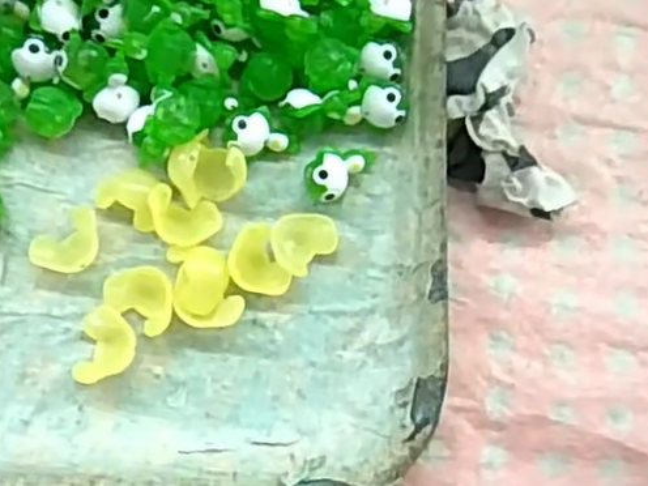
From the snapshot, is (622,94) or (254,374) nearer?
(254,374)

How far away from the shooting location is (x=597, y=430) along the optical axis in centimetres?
28.2

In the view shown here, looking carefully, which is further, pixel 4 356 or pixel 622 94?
pixel 622 94

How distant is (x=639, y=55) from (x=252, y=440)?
19.5cm

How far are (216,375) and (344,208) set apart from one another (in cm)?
6.9

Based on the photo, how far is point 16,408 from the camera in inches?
9.95

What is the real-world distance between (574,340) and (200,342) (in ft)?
0.414

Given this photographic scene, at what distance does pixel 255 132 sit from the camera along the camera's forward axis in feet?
0.867

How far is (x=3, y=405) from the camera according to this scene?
0.829 ft

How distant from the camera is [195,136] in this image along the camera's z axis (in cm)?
26.1

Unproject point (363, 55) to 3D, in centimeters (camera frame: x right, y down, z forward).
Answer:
(1.3, -6.2, 27.4)

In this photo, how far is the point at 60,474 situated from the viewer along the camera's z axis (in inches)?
9.31

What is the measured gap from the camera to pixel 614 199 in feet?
0.977

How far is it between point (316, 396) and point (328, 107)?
0.092m

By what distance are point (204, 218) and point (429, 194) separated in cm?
7.2

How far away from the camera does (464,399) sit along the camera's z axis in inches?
10.90

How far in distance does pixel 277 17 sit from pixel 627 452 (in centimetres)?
18.5

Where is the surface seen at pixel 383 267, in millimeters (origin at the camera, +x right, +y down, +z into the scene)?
(19, 8, 273)

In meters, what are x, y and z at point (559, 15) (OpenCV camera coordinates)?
(0.085, -0.082, 0.303)

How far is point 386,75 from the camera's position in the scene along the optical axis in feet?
0.899
